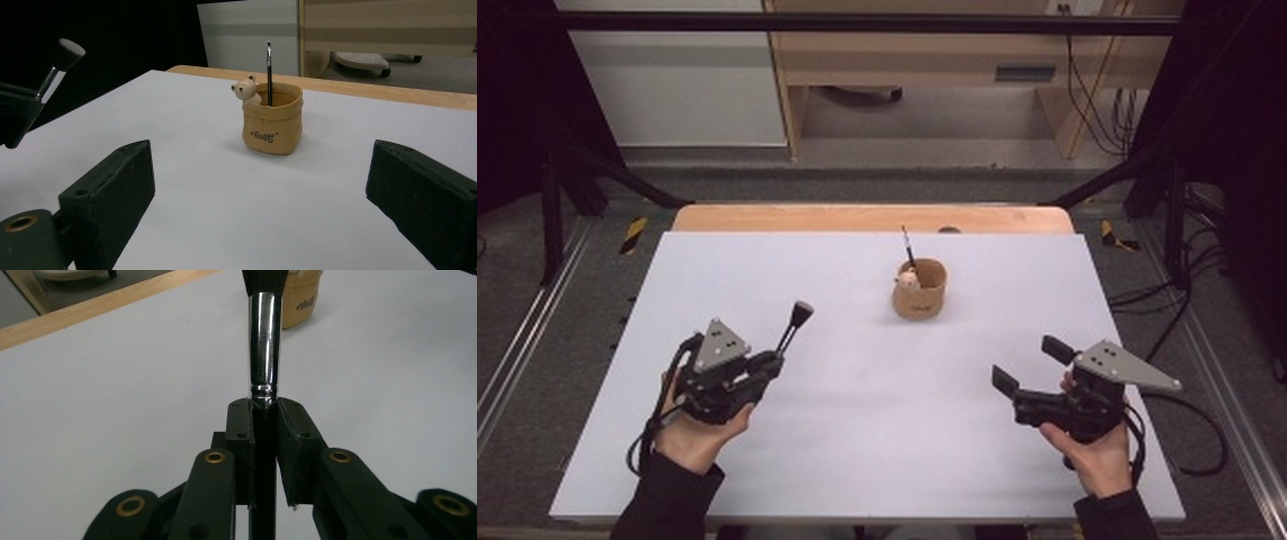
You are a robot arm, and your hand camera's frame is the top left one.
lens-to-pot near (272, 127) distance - 0.303 m.
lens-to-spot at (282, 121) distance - 0.296 m.
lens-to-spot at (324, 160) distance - 0.311 m.
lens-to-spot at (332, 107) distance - 0.410 m.
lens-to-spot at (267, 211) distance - 0.261 m.
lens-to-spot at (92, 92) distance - 1.323 m.
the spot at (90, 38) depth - 1.261 m.
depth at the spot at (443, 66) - 1.724 m.
